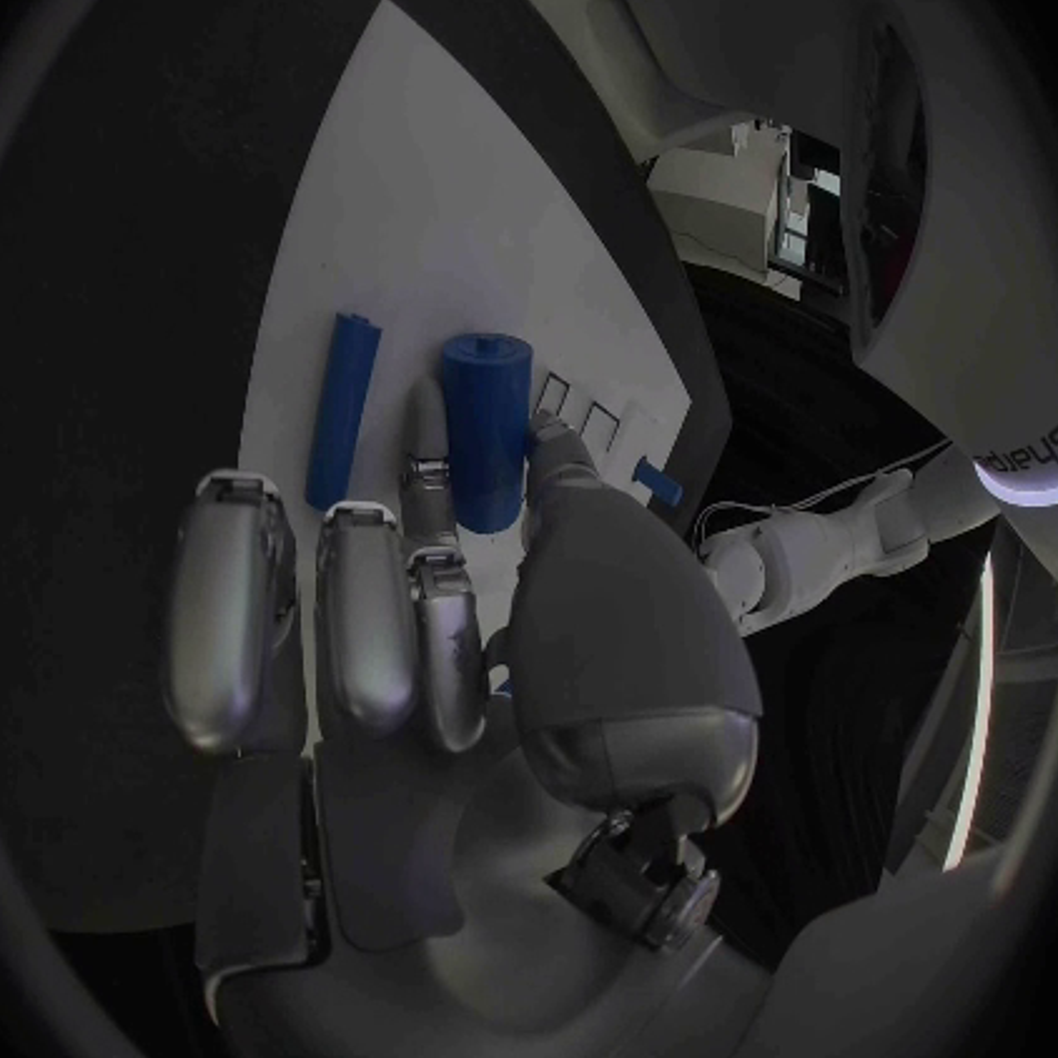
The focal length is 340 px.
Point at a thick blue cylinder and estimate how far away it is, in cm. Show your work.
Pixel: (485, 427)
Opposite edges: (447, 433), (527, 433)
Size in pixels = 527 − 447 = 80 px
Physical size ≈ 2.9 cm
Distance = focal length × physical size ÷ size in pixels = 340 × 2.9 ÷ 80 = 12.3 cm
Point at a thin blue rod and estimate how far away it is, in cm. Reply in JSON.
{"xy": [339, 402], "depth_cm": 9.3}
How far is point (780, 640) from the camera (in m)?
0.775
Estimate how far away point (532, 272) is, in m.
0.136
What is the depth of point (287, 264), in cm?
7.9
